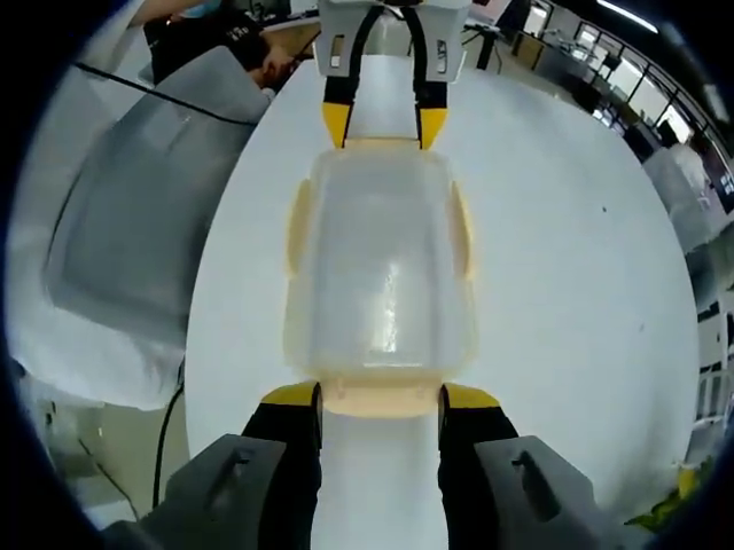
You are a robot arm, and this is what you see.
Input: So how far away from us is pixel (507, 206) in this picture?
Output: 24.8 cm.
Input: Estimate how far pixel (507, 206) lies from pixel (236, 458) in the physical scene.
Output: 31.3 cm.
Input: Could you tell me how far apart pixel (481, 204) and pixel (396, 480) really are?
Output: 28.9 cm.
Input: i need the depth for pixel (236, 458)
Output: 4.7 cm.
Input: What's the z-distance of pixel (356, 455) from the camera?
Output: 15.8 cm.
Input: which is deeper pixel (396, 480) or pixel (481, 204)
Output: Pixel (481, 204).
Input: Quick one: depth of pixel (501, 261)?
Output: 22.2 cm.
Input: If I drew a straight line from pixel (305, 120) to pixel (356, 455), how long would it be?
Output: 41.6 cm.
